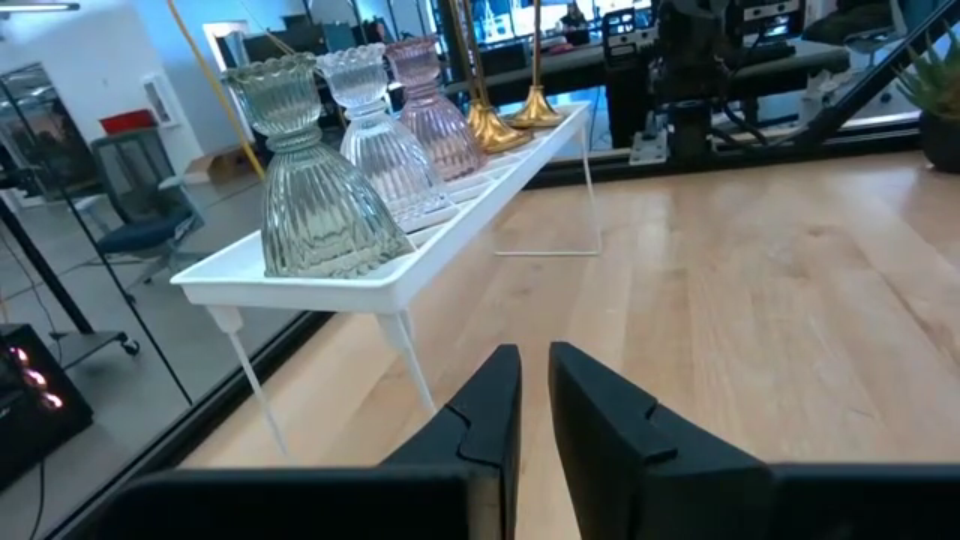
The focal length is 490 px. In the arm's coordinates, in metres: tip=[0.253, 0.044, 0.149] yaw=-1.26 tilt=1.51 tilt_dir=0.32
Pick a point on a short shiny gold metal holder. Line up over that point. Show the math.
Short shiny gold metal holder: pixel (498, 137)
Going straight down, the gripper lands: below the picture
Error right in the picture ≈ 0.003 m
Error up in the picture ≈ 0.290 m
Picture right, in the arm's axes = (cos(yaw), sin(yaw)) = (cos(-1.26), sin(-1.26)) = (0.306, -0.952)
Picture up, in the arm's axes = (-sin(yaw), cos(yaw)) = (0.952, 0.306)
Move = error right × picture right + error up × picture up = 0.003 × (0.306, -0.952) + 0.290 × (0.952, 0.306) = (0.277, 0.086) m
Goal = tip + move = (0.253, 0.044) + (0.277, 0.086) = (0.530, 0.130) m
Length of the move = √(0.277² + 0.086²) = 0.290 m
Lined up before moving (within 0.02 m)? 0.290 ≥ 0.02, so no
